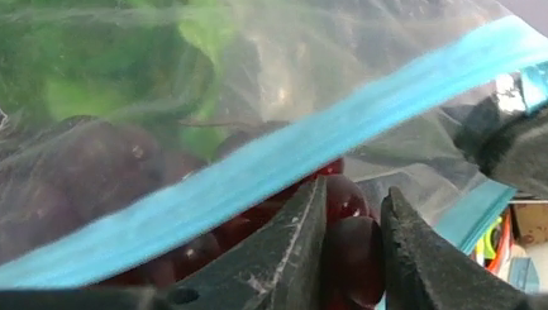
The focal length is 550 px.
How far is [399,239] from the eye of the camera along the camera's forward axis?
9.7cm

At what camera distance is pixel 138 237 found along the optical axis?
112 millimetres

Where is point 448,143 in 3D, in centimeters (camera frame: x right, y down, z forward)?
(4.4, -0.3, 13.2)

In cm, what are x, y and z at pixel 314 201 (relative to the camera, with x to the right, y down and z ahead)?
(0.9, 1.0, 12.2)

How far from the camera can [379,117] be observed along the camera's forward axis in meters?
0.107

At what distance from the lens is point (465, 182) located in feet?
0.477

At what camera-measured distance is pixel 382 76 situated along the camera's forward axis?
0.375 ft

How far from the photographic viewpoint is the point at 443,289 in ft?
0.241

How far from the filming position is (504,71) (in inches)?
4.17

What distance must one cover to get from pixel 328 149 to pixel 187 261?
1.58 inches

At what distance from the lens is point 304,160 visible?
11.1 centimetres

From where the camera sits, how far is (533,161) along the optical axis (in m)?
0.120

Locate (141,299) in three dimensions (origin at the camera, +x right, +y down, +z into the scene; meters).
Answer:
(-0.008, 0.009, 0.036)
